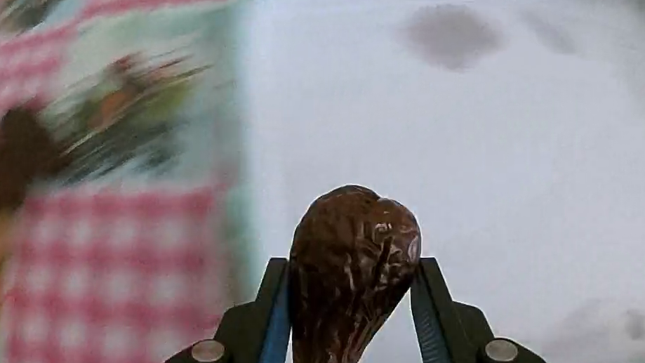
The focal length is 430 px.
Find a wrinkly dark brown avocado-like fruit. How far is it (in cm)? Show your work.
Pixel: (356, 246)
Opposite edges: (290, 250), (388, 315)
Apparent size = √((388 − 290)² + (315 − 250)²) = 118 px
Actual size ≈ 3.0 cm
Depth = focal length × actual size / apparent size = 430 × 3.0 / 118 = 10.9 cm
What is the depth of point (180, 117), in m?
0.22
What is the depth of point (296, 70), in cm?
23.0
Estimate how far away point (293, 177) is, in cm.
20.5
